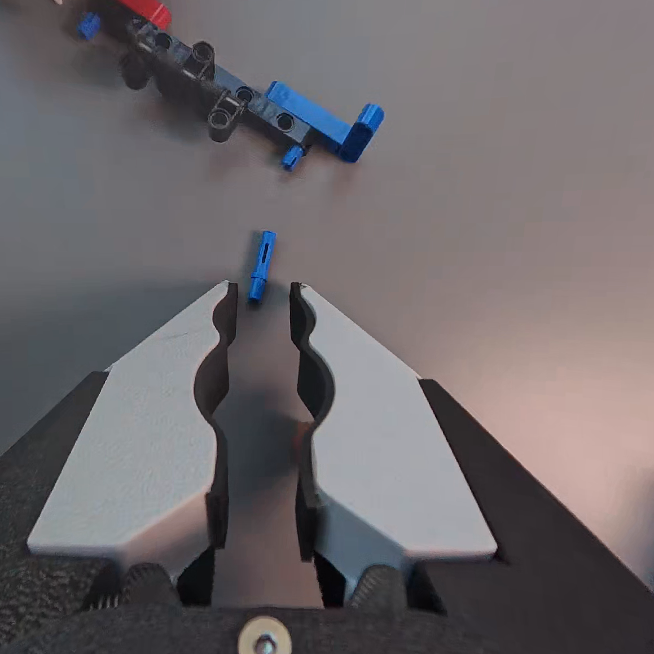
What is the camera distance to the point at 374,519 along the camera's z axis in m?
0.07

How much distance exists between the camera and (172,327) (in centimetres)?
10.6

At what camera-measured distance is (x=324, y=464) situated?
7.6cm

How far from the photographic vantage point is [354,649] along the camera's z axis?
0.164ft

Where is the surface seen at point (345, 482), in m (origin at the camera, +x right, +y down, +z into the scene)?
(0.002, 0.025, 0.074)

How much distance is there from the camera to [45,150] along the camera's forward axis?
0.14 m

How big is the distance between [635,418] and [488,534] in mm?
145

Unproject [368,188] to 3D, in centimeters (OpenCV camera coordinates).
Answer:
(1.3, -5.0, 16.8)

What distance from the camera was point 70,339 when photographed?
0.452 feet

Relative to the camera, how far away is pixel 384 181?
0.556 ft

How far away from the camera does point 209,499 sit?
0.07m

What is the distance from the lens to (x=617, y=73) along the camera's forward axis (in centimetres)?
19.7

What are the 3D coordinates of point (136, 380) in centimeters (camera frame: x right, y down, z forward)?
(-4.0, 1.1, 8.9)
